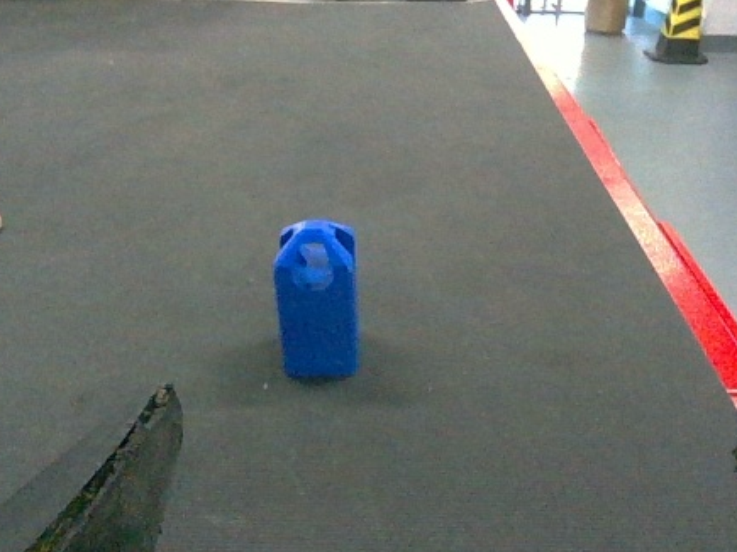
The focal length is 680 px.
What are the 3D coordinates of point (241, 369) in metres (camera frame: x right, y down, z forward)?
(-0.078, 0.058, 0.423)

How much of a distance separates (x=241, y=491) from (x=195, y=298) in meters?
0.18

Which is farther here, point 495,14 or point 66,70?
point 495,14

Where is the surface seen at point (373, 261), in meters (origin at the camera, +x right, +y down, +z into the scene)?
(0.004, -0.012, 0.532)

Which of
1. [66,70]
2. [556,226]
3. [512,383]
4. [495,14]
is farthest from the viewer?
[495,14]

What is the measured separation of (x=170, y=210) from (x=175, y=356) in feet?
0.71

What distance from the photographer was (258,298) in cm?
48.8

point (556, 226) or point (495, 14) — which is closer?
point (556, 226)

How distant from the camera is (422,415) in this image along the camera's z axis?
1.276 feet

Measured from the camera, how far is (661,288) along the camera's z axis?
500mm

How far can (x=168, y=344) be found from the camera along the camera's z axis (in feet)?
1.46

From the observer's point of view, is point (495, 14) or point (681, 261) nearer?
point (681, 261)

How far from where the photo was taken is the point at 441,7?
136.6 cm

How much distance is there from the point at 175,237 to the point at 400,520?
0.33m

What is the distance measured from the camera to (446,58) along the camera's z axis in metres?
1.04

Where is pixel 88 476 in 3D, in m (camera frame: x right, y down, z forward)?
(-0.032, 0.023, 0.078)

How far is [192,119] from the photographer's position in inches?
32.26

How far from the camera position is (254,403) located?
15.67 inches

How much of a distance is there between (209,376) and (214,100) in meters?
0.55

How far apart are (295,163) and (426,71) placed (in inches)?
14.51

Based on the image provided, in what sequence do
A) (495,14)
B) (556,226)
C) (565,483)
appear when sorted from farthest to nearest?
1. (495,14)
2. (556,226)
3. (565,483)

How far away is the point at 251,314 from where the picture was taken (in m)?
0.47

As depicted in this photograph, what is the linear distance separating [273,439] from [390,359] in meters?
0.09
